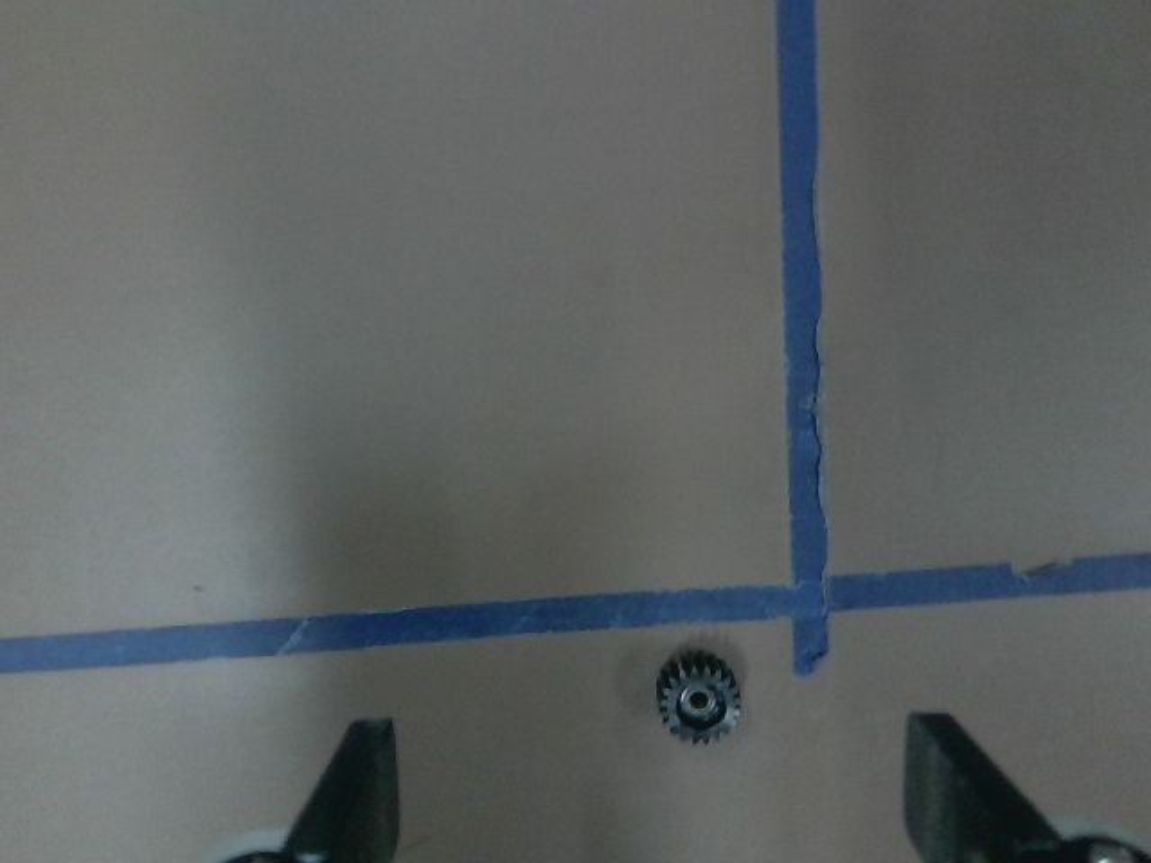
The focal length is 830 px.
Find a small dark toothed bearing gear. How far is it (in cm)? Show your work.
Pixel: (696, 691)
Edge pixels: (698, 651), (698, 741)
Span in pixels = 741 − 651 = 90 px
Physical span ≈ 2.5 cm
Distance = focal length × physical span / span in pixels = 830 × 2.5 / 90 = 23.1 cm
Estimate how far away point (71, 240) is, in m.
0.214
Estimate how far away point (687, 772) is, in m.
0.233
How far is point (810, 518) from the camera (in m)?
0.224
